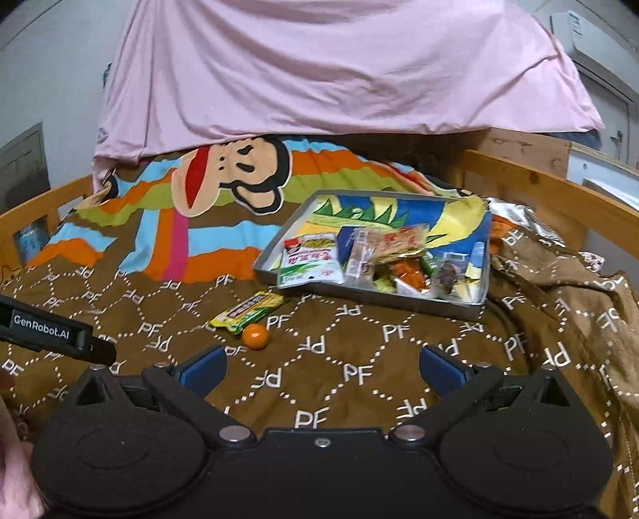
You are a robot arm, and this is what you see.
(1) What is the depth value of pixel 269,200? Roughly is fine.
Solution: 0.61 metres
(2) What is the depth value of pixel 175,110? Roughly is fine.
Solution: 0.75 metres
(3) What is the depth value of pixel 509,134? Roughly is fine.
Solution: 0.51 metres
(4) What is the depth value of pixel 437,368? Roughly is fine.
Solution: 0.10 metres
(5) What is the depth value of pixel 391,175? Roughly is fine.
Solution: 0.67 metres
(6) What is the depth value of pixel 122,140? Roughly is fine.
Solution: 0.70 metres
